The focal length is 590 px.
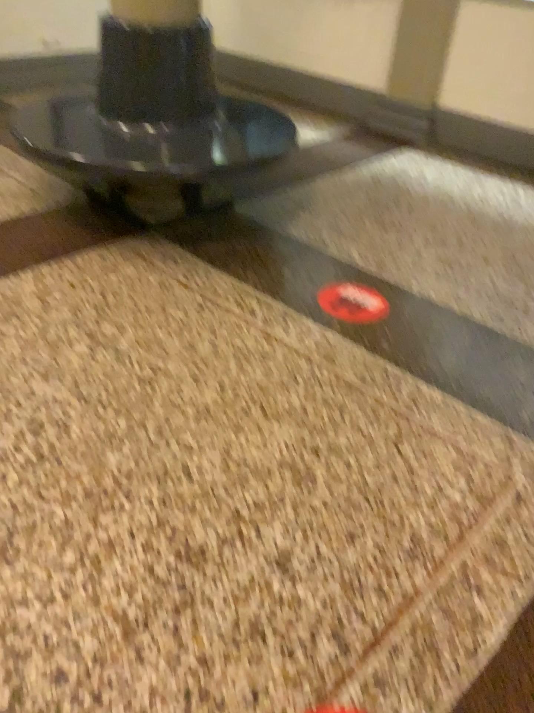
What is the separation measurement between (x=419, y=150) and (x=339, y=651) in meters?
3.88

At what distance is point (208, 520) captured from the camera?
1526mm

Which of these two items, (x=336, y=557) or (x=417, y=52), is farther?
(x=417, y=52)

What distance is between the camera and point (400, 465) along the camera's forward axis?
1738 mm

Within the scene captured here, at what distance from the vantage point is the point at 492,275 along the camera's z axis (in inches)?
110

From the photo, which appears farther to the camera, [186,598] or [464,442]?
[464,442]

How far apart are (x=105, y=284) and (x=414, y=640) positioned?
177 cm

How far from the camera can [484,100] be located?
4.11 m

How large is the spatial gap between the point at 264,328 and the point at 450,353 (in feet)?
2.33

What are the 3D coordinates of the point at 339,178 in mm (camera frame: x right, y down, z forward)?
(469, -1087, 3783)

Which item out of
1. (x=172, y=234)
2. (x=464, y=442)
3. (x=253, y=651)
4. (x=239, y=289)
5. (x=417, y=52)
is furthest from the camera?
(x=417, y=52)

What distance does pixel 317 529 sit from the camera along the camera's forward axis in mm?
1530

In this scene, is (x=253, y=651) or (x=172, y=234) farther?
(x=172, y=234)

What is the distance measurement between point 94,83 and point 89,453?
255cm

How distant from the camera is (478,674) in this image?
49.4 inches

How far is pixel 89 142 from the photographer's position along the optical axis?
2533 mm

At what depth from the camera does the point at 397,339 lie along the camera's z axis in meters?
2.28

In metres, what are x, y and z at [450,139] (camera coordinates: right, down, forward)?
(1.35, -1.53, 4.34)

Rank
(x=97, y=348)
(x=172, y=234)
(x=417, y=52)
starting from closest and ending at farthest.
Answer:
(x=97, y=348) < (x=172, y=234) < (x=417, y=52)

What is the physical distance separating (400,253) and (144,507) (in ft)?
6.22

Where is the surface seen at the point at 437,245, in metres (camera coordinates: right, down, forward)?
(0.87, -0.53, 3.03)

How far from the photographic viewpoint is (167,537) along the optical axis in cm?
147

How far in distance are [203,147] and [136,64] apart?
17.9 inches
